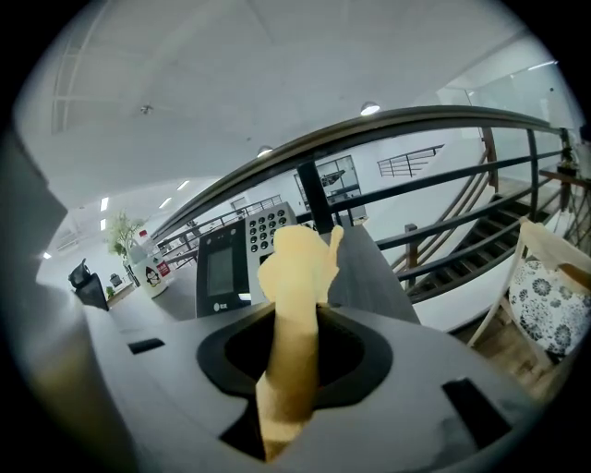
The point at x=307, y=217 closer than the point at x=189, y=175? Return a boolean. true
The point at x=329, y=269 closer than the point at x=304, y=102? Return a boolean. true
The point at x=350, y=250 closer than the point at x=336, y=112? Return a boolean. true
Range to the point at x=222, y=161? 3.56 m
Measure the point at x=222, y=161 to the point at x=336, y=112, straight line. 4.05 m
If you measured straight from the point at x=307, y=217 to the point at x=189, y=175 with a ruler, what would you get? 3.69 m
